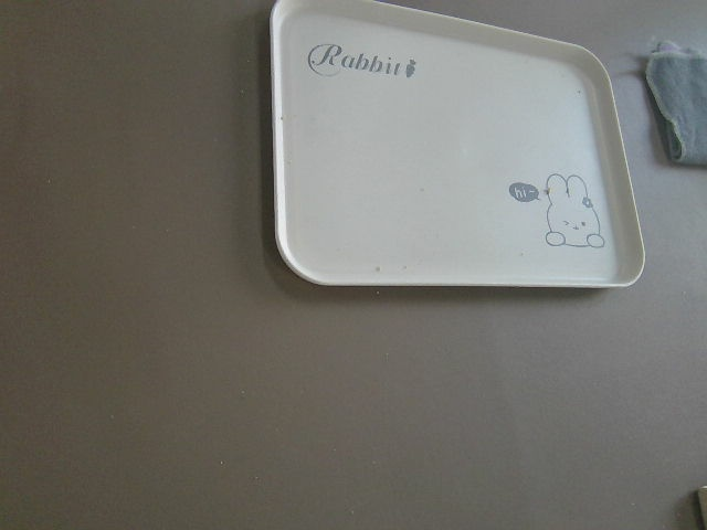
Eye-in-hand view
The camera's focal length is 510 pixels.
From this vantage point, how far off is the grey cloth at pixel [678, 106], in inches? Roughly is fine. It's 19 in away.
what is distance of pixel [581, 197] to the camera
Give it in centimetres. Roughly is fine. That's 43 cm.
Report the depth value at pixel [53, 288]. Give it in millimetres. I'd say 282 mm.
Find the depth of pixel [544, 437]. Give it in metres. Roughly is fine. It's about 0.36 m away.
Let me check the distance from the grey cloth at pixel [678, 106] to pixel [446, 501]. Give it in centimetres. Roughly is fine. The distance is about 43 cm.
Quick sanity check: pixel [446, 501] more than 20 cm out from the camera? Yep.
